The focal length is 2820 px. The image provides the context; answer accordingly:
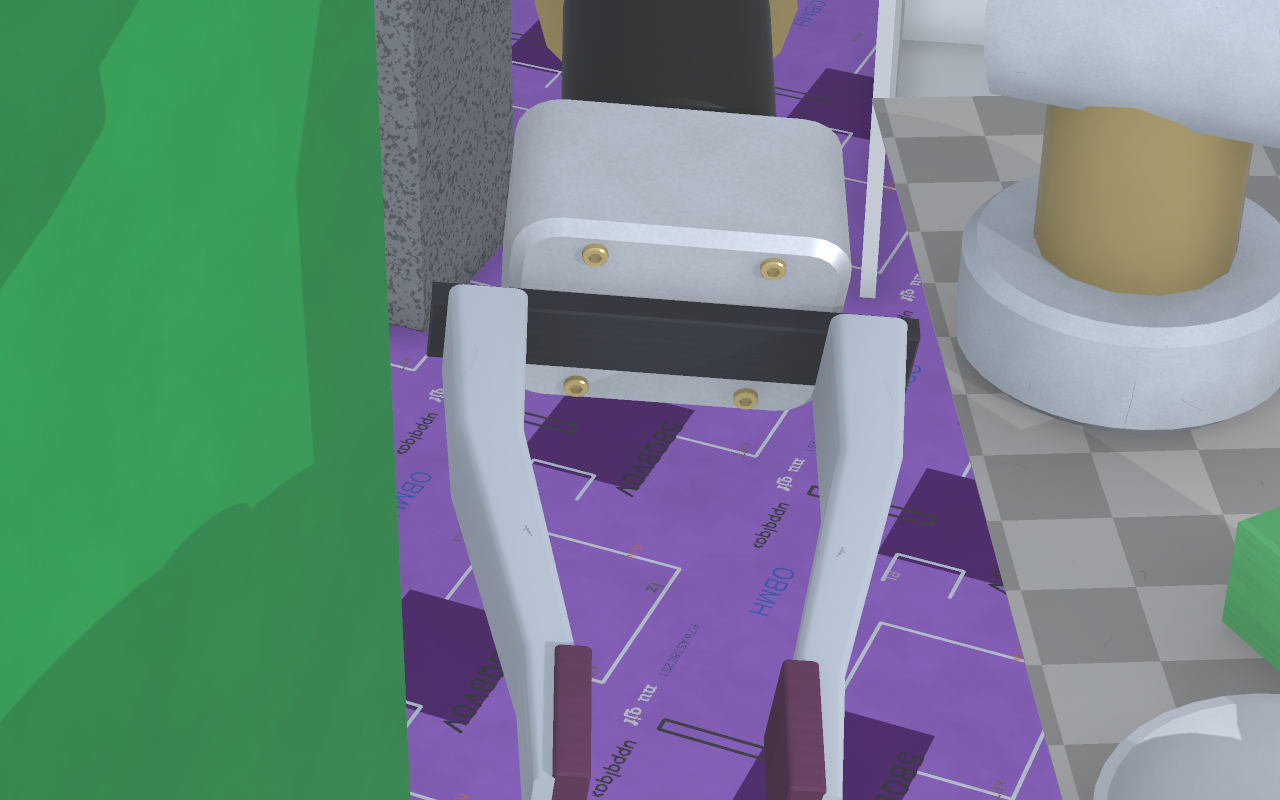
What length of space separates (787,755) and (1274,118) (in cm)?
32.1

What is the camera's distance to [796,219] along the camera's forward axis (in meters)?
0.536

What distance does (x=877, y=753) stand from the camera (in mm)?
2029

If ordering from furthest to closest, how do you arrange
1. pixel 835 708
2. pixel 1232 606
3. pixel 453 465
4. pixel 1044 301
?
pixel 1044 301
pixel 1232 606
pixel 453 465
pixel 835 708

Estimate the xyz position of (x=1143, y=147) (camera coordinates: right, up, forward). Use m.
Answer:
(0.134, 0.067, 0.751)

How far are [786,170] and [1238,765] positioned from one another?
0.652ft

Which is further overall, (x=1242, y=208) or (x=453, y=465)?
(x=1242, y=208)

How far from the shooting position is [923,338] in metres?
2.483

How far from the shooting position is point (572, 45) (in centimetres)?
58.8

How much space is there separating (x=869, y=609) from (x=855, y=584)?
168.2cm

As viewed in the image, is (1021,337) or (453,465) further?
(1021,337)

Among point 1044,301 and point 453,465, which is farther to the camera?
point 1044,301

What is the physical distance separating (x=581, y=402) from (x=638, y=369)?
6.061ft

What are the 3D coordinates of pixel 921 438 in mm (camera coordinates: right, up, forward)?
(235, -32, 2356)

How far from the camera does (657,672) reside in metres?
2.101

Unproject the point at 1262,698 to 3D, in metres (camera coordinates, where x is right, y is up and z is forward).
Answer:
(0.143, -0.069, 0.648)

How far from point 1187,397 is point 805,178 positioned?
26.0cm

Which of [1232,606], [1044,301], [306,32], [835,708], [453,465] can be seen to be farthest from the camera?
[306,32]

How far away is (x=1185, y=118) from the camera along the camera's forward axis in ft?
2.432

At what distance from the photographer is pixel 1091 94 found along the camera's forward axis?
2.445 feet

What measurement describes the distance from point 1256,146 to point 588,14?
15.45 inches

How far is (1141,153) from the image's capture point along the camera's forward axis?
752 millimetres

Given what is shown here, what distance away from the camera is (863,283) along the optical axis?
8.282 feet
